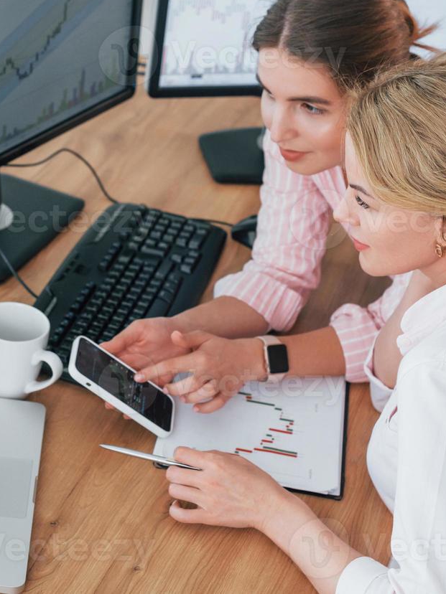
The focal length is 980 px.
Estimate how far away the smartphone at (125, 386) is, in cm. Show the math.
Edge pixels: (70, 352), (173, 424)
Actual size across the line of sight ≈ 15.2 cm
Size in pixels = √((173 - 70)² + (424 - 352)²) = 126 px
Distance = focal length · actual size / size in pixels = 980 · 15.2 / 126 = 118.2 cm
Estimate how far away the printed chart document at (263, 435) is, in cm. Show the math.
Edge pixels: (157, 438), (345, 449)
Actual size across the line of sight ≈ 23.5 cm
Size in pixels = √((345 - 157)² + (449 - 438)²) = 188 px
Distance = focal length · actual size / size in pixels = 980 · 23.5 / 188 = 122.5 cm
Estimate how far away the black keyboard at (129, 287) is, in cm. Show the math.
Edge pixels: (44, 313), (219, 226)
Actual size across the line of sight ≈ 28.5 cm
Size in pixels = √((219 - 44)² + (313 - 226)²) = 195 px
Distance = focal length · actual size / size in pixels = 980 · 28.5 / 195 = 143.2 cm
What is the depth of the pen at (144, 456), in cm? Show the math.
Edge pixels: (100, 445), (199, 469)
Actual size across the line of sight ≈ 11.8 cm
Size in pixels = √((199 - 100)² + (469 - 445)²) = 102 px
Distance = focal length · actual size / size in pixels = 980 · 11.8 / 102 = 113.4 cm
